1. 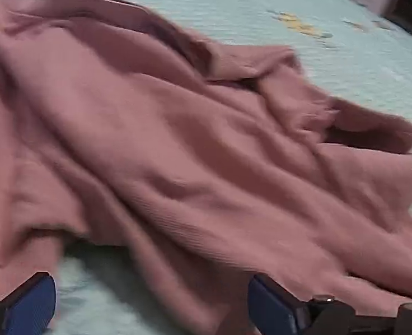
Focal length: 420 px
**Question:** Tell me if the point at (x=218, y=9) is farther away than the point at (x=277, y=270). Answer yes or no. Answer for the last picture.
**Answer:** yes

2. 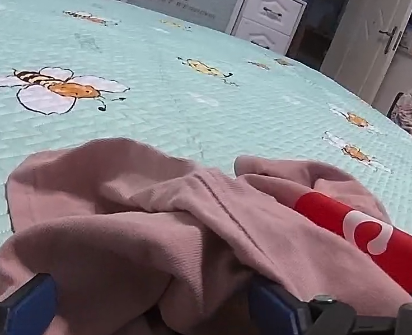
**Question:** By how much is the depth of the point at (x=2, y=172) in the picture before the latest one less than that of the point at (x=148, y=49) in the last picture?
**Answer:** 65.7 cm

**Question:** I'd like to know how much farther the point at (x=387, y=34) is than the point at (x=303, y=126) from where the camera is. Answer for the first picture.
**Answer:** 92.6 cm

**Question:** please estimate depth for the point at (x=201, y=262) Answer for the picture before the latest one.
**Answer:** 16.0 cm

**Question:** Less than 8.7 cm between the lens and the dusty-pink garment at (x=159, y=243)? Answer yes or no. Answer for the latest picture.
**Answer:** no

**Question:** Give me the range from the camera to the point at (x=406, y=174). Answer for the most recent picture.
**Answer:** 77.4 cm

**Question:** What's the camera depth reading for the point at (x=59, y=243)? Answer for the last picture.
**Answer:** 13.4 cm

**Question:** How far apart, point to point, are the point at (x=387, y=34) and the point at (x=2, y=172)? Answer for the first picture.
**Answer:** 130.6 cm

